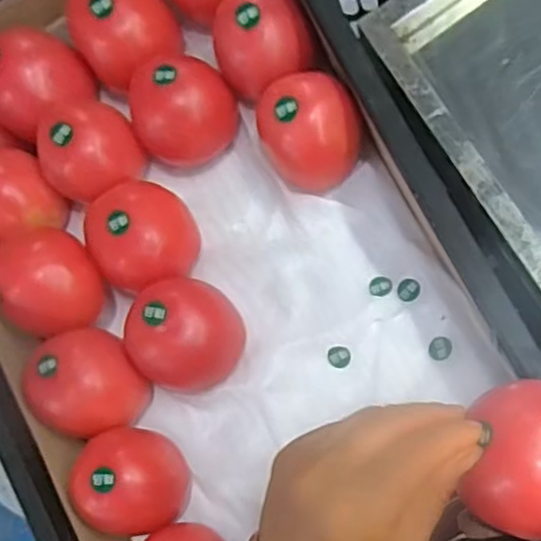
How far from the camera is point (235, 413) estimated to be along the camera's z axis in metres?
0.474

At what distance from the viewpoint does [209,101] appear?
0.510 metres

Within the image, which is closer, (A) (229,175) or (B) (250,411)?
(B) (250,411)

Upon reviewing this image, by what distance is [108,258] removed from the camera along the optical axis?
0.493 m

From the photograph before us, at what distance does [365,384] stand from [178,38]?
289 mm

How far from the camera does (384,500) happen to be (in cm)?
24.4

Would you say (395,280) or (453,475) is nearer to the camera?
(453,475)

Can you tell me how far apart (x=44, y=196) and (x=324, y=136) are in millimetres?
216

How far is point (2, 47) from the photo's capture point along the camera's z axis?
552 millimetres

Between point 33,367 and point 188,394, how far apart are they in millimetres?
100

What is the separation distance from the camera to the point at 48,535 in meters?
0.423

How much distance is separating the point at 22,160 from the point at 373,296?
274mm

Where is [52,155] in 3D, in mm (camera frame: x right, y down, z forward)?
(-141, -69, 522)

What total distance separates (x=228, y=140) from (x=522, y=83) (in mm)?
215

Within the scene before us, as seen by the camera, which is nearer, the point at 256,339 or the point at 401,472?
the point at 401,472

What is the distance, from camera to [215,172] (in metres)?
0.538

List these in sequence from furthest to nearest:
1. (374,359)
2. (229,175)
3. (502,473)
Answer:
(229,175), (374,359), (502,473)

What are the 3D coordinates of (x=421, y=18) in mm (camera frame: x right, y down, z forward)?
(114, -174, 505)

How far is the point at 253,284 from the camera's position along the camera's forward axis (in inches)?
19.74

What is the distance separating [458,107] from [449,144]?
0.110 ft

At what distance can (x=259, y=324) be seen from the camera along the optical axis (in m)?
0.492

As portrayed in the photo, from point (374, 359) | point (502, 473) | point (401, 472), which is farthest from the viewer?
point (374, 359)

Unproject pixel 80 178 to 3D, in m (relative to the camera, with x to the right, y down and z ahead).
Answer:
(-0.125, -0.055, 0.523)
